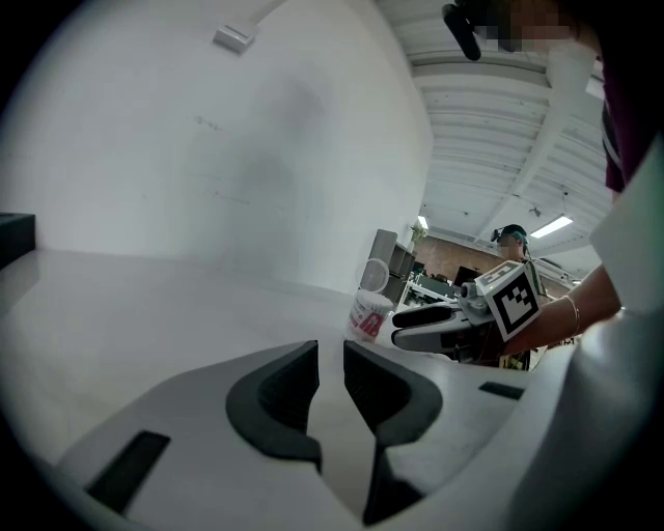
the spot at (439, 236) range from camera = 163 in.
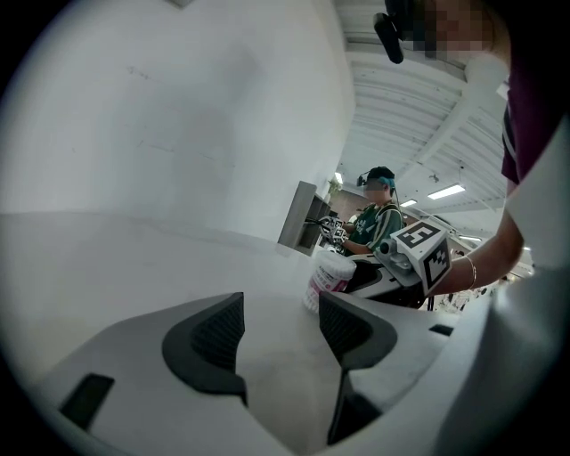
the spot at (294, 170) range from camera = 32 in.
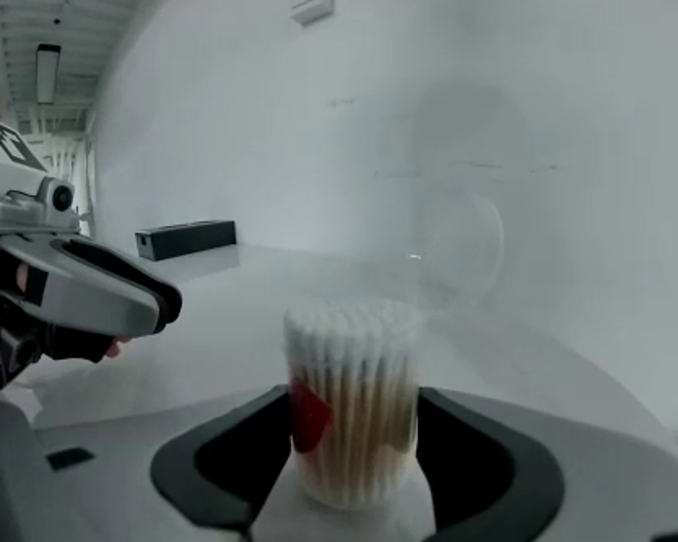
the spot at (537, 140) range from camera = 11 in.
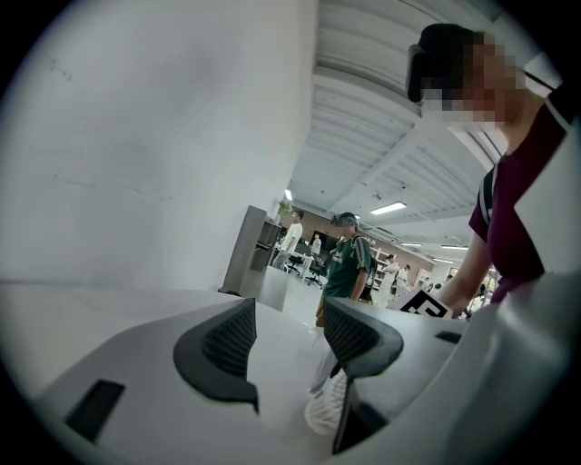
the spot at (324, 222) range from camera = 198 in.
